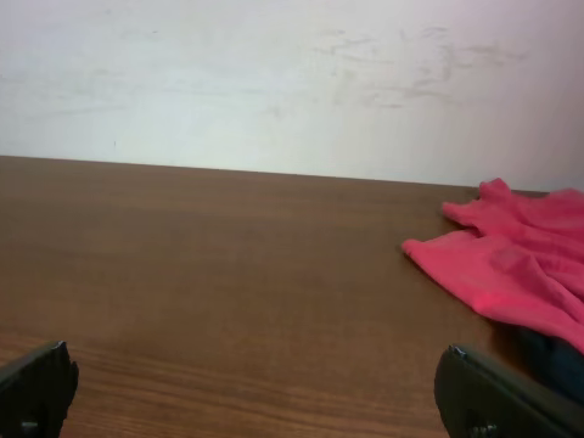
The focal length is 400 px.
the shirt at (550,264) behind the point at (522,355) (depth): 60 millimetres
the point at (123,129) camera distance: 612 millimetres
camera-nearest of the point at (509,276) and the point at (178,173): the point at (509,276)
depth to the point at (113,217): 486 millimetres
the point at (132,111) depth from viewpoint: 597 millimetres
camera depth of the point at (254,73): 561 millimetres
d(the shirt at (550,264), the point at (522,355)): 107 millimetres
